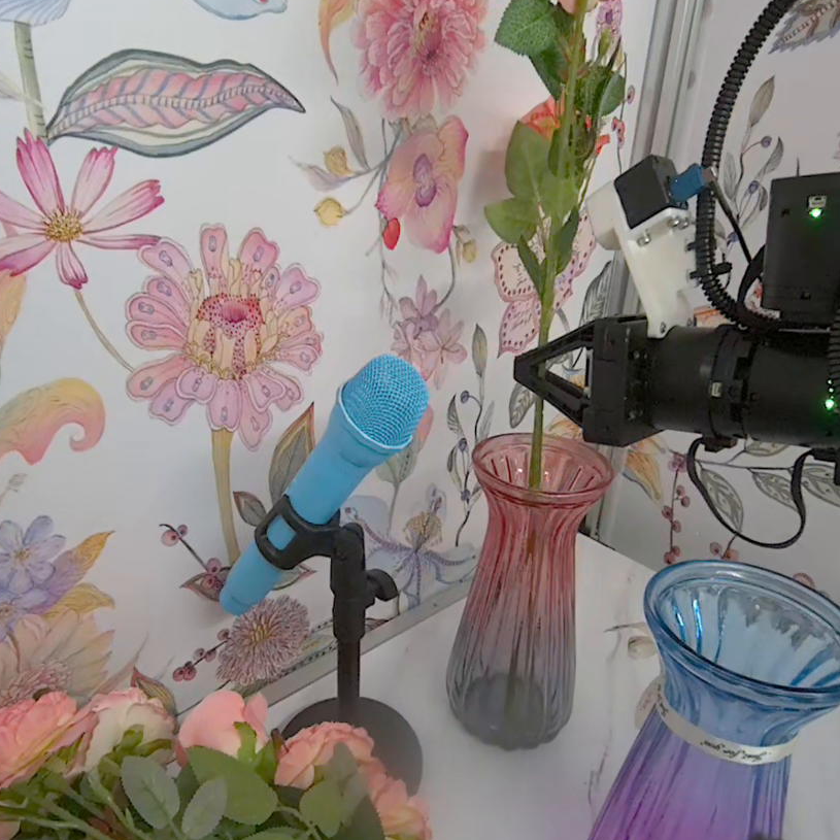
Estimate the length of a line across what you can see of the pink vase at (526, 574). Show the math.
Real span: about 22.4 cm
Opposite edges: (502, 746), (546, 437)
Span in the image = sqrt((546 - 502)^2 + (746 - 437)^2) = 312 px
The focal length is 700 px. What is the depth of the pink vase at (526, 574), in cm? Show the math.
Depth = focal length * real span / span in the image = 700 * 22.4 / 312 = 50.3 cm
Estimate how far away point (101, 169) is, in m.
0.391
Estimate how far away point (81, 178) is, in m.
0.386
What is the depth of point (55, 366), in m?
0.410
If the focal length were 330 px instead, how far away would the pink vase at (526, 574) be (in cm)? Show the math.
Depth = focal length * real span / span in the image = 330 * 22.4 / 312 = 23.7 cm
